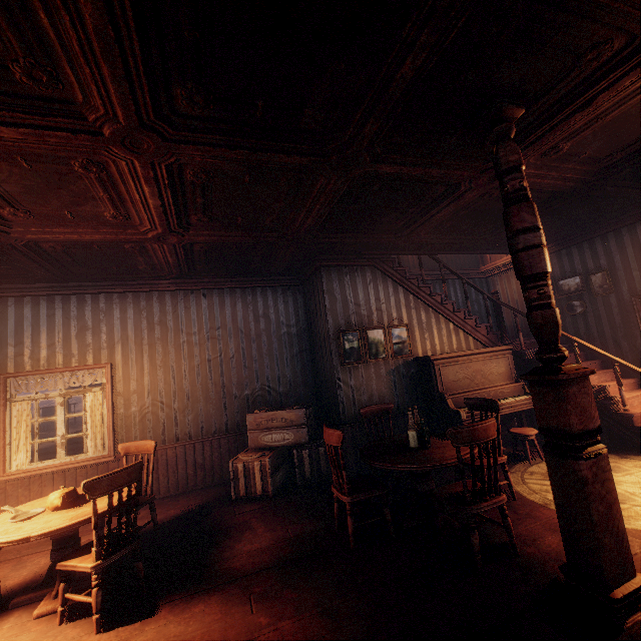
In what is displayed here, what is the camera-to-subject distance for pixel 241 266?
19.9ft

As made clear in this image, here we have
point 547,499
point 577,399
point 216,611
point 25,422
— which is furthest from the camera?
point 25,422

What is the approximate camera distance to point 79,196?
329cm

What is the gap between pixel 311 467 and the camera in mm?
5410

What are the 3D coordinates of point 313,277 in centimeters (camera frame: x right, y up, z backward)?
(-13, 86, -647)

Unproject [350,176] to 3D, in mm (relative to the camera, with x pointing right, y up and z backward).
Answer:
(328, 1598, -3562)

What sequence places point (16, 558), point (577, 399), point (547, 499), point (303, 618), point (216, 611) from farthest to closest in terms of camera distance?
point (16, 558) → point (547, 499) → point (216, 611) → point (303, 618) → point (577, 399)

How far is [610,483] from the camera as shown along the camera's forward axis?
2.30 meters

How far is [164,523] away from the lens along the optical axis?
180 inches

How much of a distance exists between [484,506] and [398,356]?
11.5ft

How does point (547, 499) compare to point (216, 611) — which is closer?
point (216, 611)

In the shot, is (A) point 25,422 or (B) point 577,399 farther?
(A) point 25,422

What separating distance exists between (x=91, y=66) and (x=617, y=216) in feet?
26.4

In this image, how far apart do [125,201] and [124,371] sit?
355 centimetres

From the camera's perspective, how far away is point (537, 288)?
253 cm

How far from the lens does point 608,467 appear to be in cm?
232

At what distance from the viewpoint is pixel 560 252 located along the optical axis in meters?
7.10

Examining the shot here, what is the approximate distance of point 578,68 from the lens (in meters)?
2.50

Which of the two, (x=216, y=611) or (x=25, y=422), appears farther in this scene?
(x=25, y=422)

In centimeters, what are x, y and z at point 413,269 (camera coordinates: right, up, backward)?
(238, 130, -824)

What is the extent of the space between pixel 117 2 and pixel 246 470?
5.30 metres

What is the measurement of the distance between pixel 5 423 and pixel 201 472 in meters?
3.18

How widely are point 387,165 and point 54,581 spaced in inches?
216
